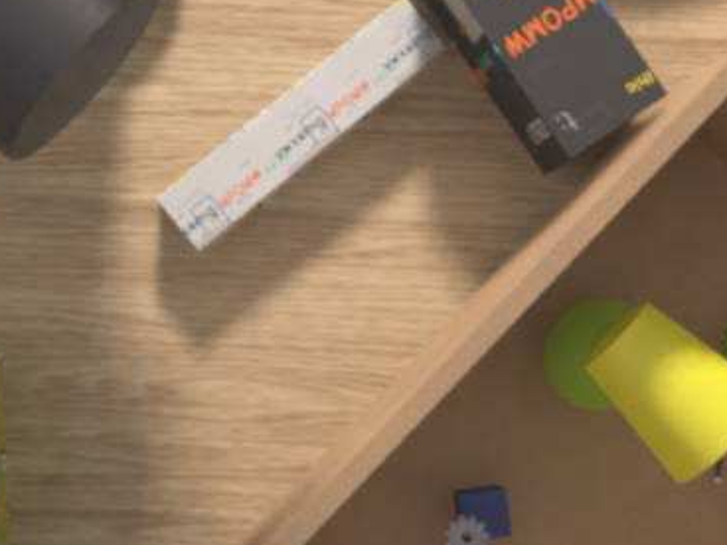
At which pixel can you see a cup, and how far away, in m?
(674,389), 0.875 m

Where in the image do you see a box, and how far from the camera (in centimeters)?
[301, 125], 96.4 centimeters

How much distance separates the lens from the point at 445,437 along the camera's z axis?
0.991 m

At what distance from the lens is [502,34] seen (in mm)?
917

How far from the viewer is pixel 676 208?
1005 millimetres

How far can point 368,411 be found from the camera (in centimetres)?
96.1

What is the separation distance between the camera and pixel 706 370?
2.885ft

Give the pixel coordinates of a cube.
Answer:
(484,508)

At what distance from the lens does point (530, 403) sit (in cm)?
99.5

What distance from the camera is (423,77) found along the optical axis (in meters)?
1.002
